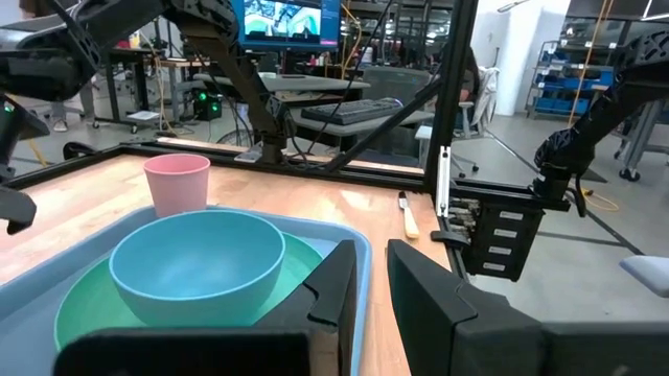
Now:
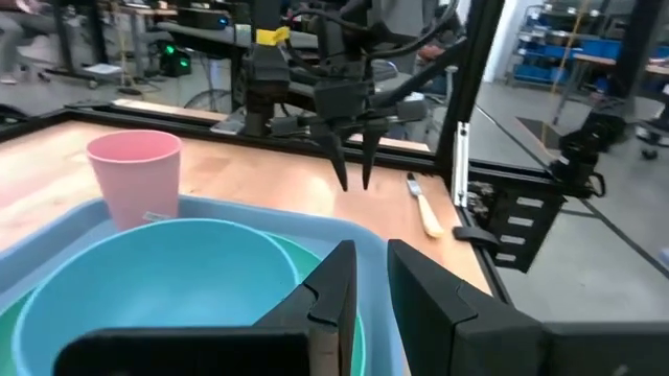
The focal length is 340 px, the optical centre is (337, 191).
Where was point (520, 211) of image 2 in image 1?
[504, 224]
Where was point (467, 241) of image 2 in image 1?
[441, 242]
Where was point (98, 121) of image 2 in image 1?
[145, 154]
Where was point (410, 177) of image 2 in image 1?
[401, 194]
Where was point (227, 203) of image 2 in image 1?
[243, 210]
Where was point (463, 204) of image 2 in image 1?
[445, 215]
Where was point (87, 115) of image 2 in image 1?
[136, 150]
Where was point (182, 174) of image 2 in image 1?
[210, 191]
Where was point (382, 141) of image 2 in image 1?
[379, 166]
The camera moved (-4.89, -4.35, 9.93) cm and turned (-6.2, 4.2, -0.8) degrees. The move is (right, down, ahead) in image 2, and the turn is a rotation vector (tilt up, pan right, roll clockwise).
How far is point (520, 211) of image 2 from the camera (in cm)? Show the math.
Same point in image 1: (504, 224)
Lens distortion: small
Without the rotation = (504, 224) rotated by (6.2, -4.2, 0.8) degrees = (473, 189)
Parallax in x = 473 - 520 = -47 px
Pixels from centre = 473 - 337 = 136 px
Depth = (focal length * move right - pixels from centre * move ahead) / parallax = (340 * (-4.89) - 136 * 9.93) / (-47) = (-1662.6 - 1350.48) / (-47) = -3013.08 / (-47) = 64.1 cm
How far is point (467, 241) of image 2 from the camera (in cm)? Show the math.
Same point in image 1: (441, 242)
Lens distortion: small
Without the rotation = (441, 242) rotated by (6.2, -4.2, 0.8) degrees = (413, 205)
Parallax in x = 413 - 467 = -54 px
Pixels from centre = 413 - 337 = 76 px
Depth = (focal length * move right - pixels from centre * move ahead) / parallax = (340 * (-4.89) - 76 * 9.93) / (-54) = (-1662.6 - 754.68) / (-54) = -2417.28 / (-54) = 44.8 cm
